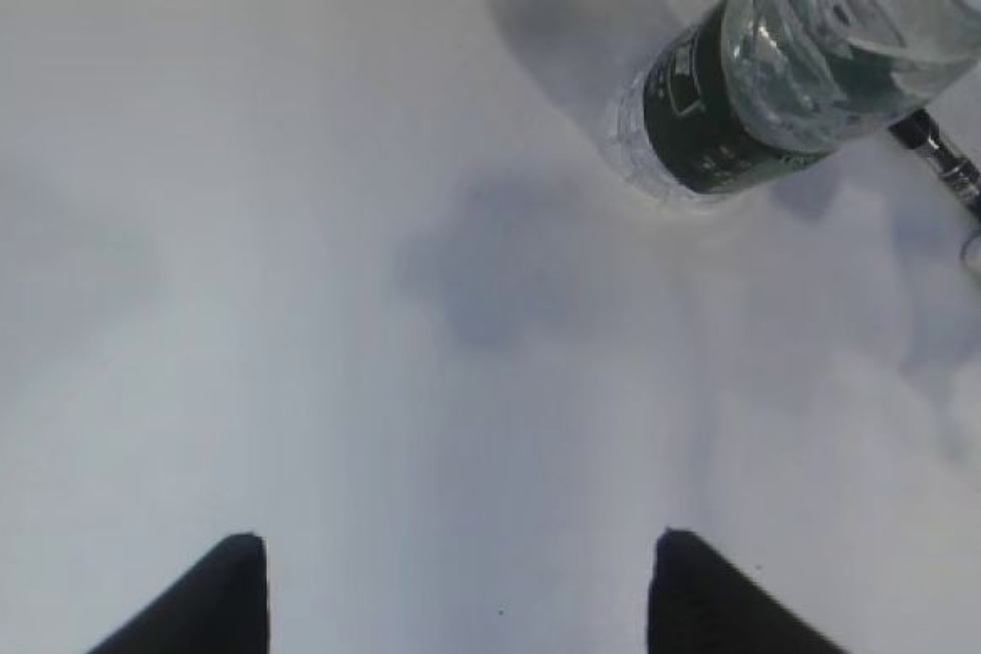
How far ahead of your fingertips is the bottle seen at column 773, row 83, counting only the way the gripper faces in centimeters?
13.5 centimetres.
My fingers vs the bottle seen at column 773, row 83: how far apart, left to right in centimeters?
8.5 centimetres right.
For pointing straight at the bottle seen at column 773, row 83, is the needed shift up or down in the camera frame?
Up.
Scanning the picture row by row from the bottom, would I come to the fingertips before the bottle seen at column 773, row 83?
Yes.
